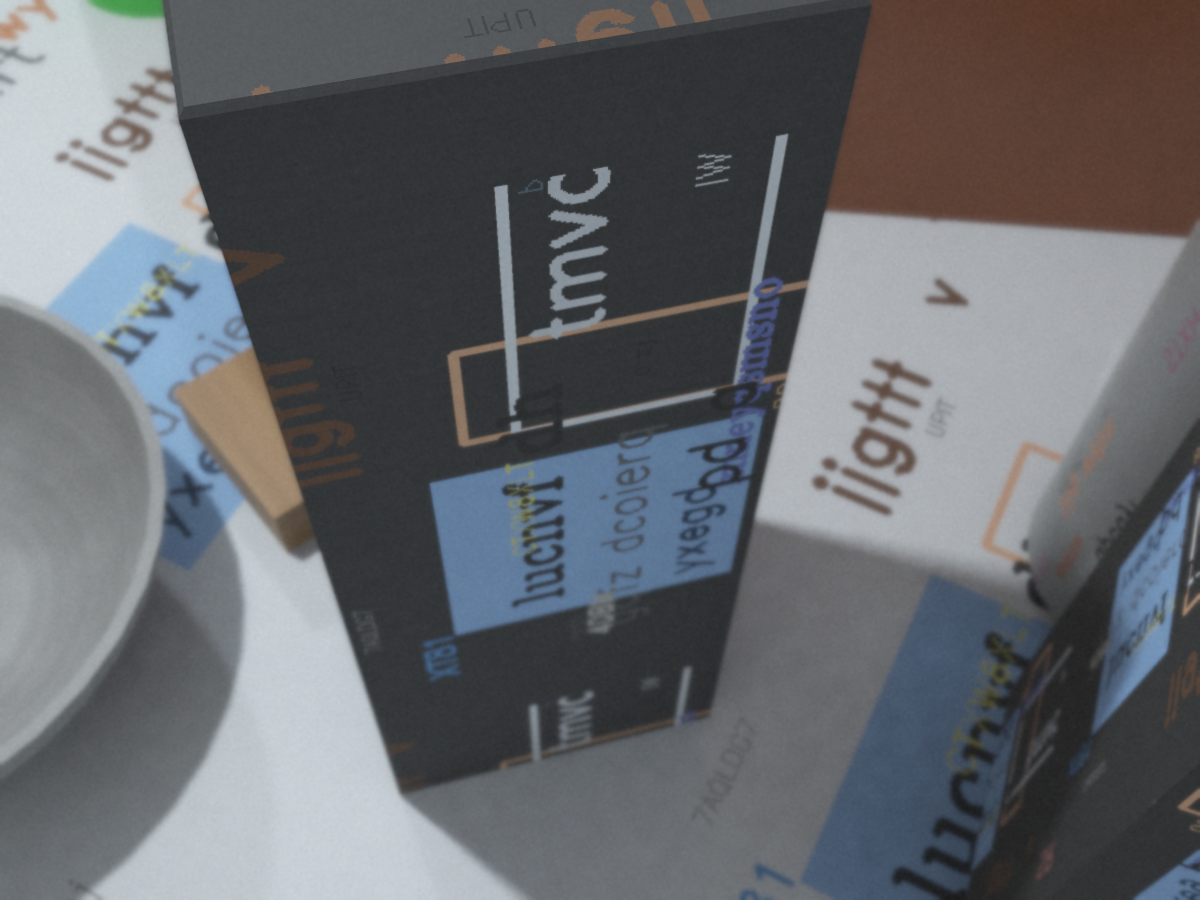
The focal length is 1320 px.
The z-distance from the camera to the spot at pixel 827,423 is 33.9 centimetres.
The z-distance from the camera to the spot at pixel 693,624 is 25.0 centimetres.
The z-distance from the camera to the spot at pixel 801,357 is 35.1 centimetres.
